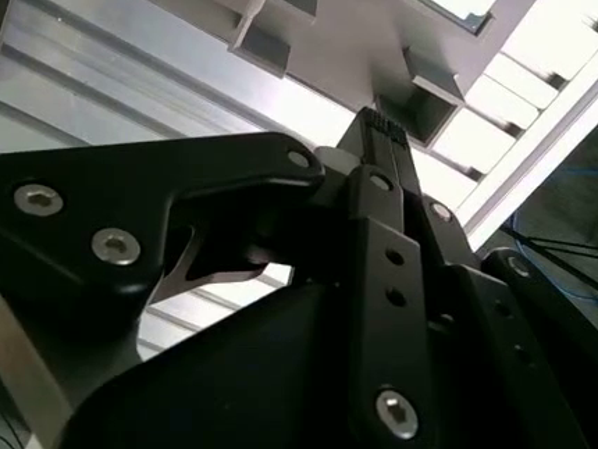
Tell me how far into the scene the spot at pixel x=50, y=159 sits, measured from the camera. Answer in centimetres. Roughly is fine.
~9 centimetres.

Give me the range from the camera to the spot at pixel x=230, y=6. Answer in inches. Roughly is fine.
~7 inches.

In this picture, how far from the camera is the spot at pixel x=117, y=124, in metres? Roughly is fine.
~0.36 metres.

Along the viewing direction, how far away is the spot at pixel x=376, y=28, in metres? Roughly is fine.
~0.31 metres.

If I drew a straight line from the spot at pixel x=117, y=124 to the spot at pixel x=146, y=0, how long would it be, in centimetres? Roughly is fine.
~9 centimetres.

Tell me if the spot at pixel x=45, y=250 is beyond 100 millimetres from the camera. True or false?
False.

